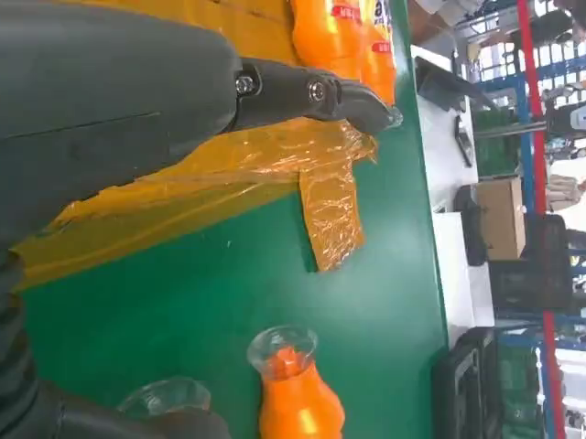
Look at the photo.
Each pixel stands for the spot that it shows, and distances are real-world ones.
> Tell me the distance between the spot at <40, 288> and the spot at <293, 369>.
Roughly 18.8 centimeters.
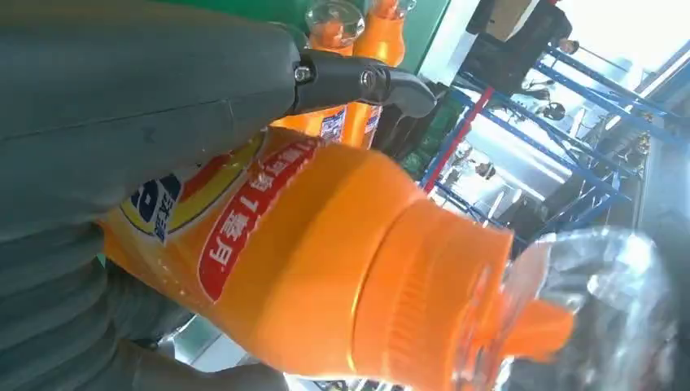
> Tell me the distance between the spot at <451, 102> and the spot at <379, 144>.
Roughly 191.4 centimeters.
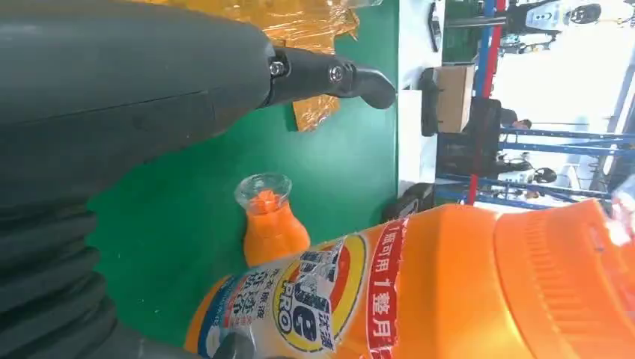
> Tell me the distance between the spot at <276, 238> and the spot at <267, 220>.
Roughly 2.1 centimeters.
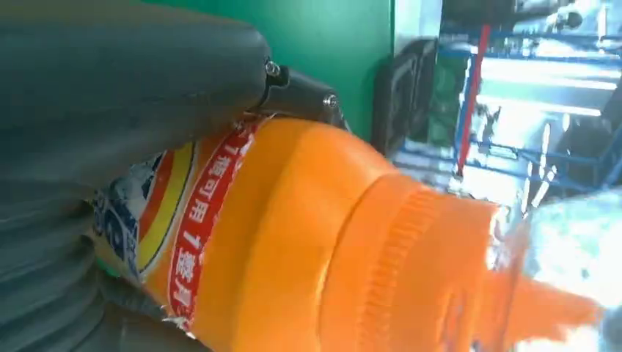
> Tell me the distance between the spot at <392, 146> and the spot at <384, 146>.
Roughly 4.2 centimeters.
